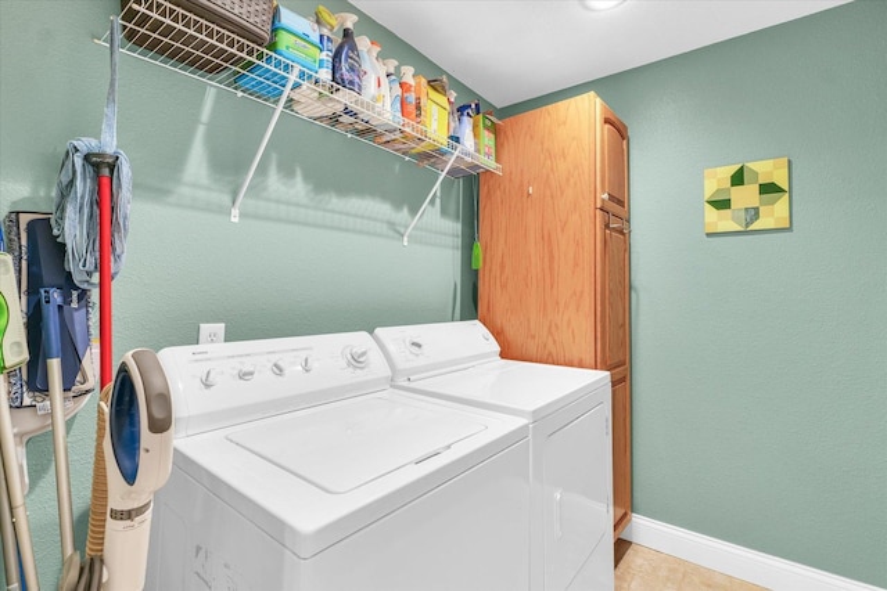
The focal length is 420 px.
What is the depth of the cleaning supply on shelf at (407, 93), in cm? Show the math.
Edge pixels: (405, 65), (409, 121)
True size ≈ 23.5 cm
Size in pixels = √((409 - 405)² + (121 - 65)²) = 56 px
Distance from the camera = focal length · true size / size in pixels = 420 · 23.5 / 56 = 176.2 cm
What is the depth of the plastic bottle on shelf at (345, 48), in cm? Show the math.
Edge pixels: (347, 13), (347, 89)
True size ≈ 26.7 cm
Size in pixels = 89 - 13 = 76 px
Distance from the camera = focal length · true size / size in pixels = 420 · 26.7 / 76 = 147.6 cm
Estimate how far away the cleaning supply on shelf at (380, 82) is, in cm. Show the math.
Edge pixels: (375, 41), (385, 115)
True size ≈ 28.7 cm
Size in pixels = √((385 - 375)² + (115 - 41)²) = 75 px
Distance from the camera = focal length · true size / size in pixels = 420 · 28.7 / 75 = 160.7 cm
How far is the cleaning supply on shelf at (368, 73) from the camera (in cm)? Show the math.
Edge pixels: (365, 35), (371, 103)
True size ≈ 25.3 cm
Size in pixels = √((371 - 365)² + (103 - 35)²) = 68 px
Distance from the camera = focal length · true size / size in pixels = 420 · 25.3 / 68 = 156.3 cm
